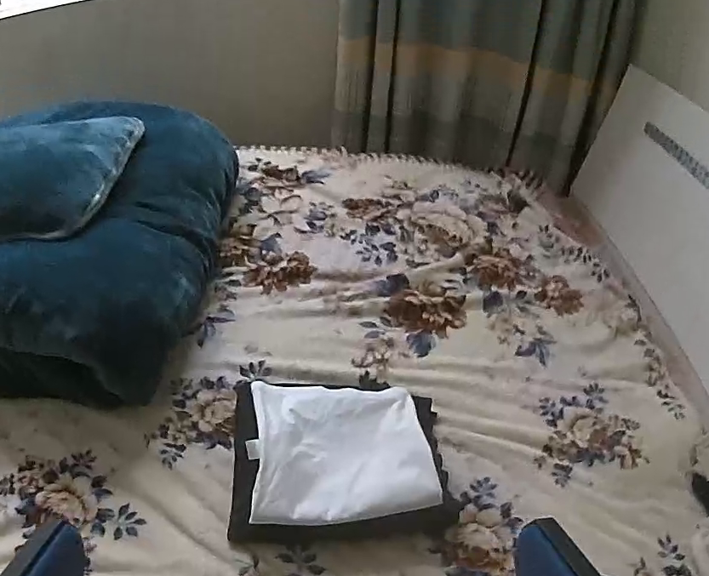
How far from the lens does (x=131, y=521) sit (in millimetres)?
568

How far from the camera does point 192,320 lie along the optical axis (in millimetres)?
797

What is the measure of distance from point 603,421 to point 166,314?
28.22 inches

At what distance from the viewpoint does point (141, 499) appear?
1.956ft

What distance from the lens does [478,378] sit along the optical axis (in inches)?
32.59

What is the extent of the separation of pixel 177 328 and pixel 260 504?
0.987 feet

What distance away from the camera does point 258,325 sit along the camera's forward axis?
860 mm

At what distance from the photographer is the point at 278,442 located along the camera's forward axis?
61.8 centimetres

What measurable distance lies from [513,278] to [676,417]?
43.1 cm

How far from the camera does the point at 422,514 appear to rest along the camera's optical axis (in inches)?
24.49

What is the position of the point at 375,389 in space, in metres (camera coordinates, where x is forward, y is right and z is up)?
(0.784, 0.033, -0.154)

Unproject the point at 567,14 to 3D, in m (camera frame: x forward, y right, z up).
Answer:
(1.265, 0.621, 0.805)

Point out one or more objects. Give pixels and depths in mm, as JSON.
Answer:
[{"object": "pillow", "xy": [4, 181], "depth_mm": 738}, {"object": "folded black garment", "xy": [246, 472], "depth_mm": 630}, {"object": "folded white garment", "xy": [344, 453], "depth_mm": 641}]

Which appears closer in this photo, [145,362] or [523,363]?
[145,362]

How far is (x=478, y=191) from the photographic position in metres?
1.324

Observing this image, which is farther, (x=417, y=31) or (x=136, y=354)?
(x=417, y=31)

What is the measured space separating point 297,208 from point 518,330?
53.8 centimetres

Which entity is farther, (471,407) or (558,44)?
(558,44)
